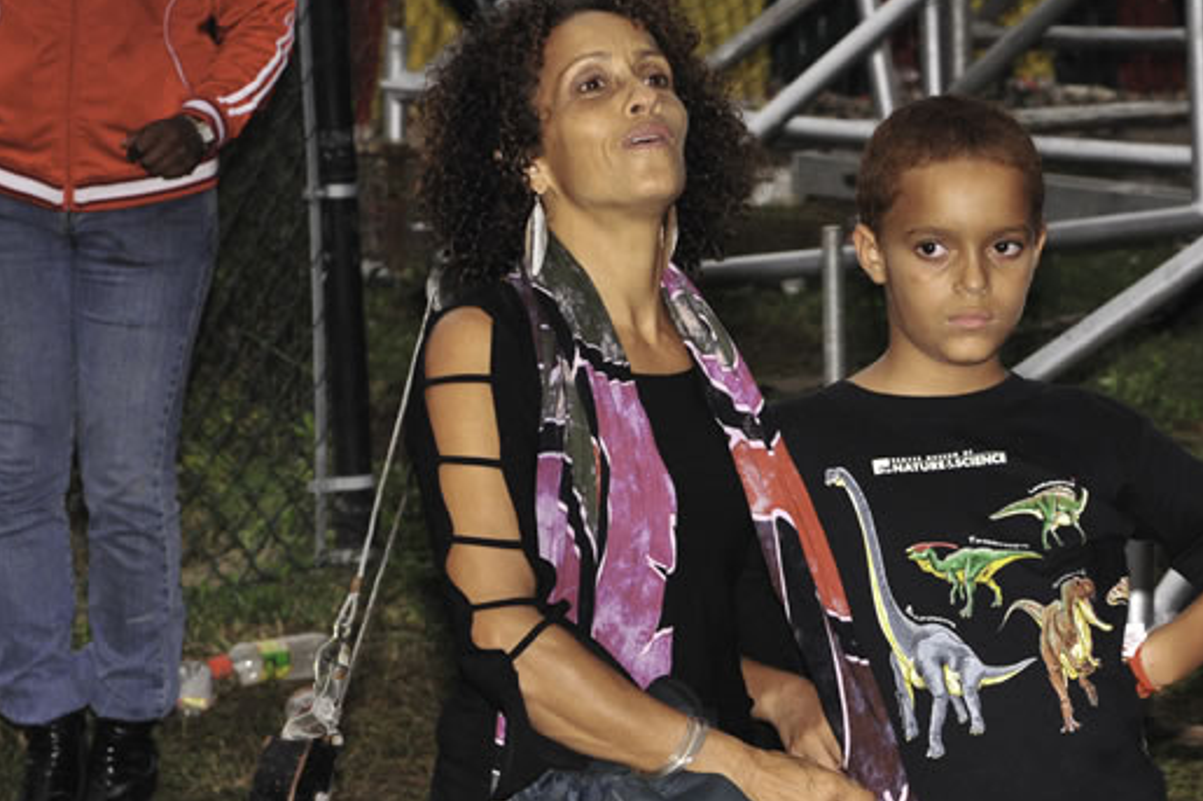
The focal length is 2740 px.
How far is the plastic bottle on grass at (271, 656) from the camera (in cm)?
718.4
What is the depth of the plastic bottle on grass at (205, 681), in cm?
694.5
